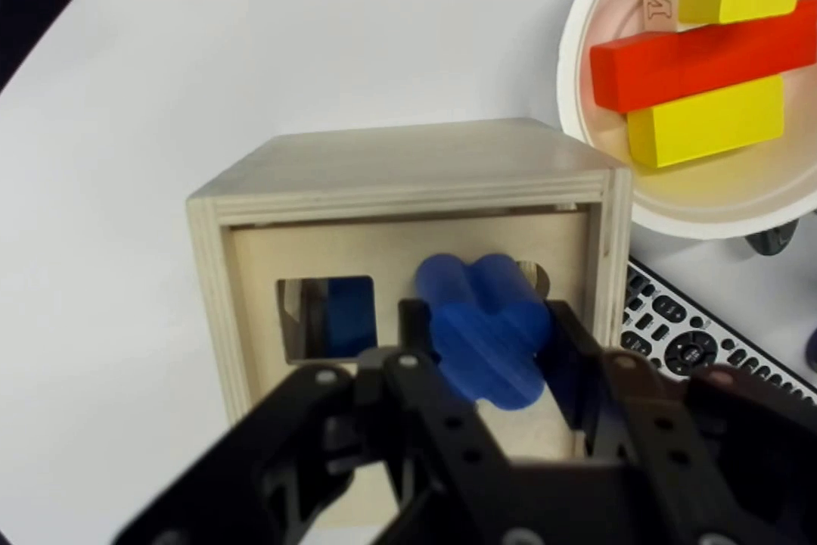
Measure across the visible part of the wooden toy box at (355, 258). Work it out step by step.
True size ≈ 13.8 cm
Edges: (203, 289), (630, 203)
Apparent size = √((630 - 203)² + (289 - 203)²) = 436 px
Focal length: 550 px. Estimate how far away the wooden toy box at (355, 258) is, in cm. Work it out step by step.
Distance from the camera = focal length × true size / apparent size = 550 × 13.8 / 436 = 17.4 cm
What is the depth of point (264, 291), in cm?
19.4
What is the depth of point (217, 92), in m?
0.30
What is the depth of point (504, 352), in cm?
15.6
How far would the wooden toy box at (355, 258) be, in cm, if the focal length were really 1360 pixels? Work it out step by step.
Distance from the camera = focal length × true size / apparent size = 1360 × 13.8 / 436 = 43.0 cm
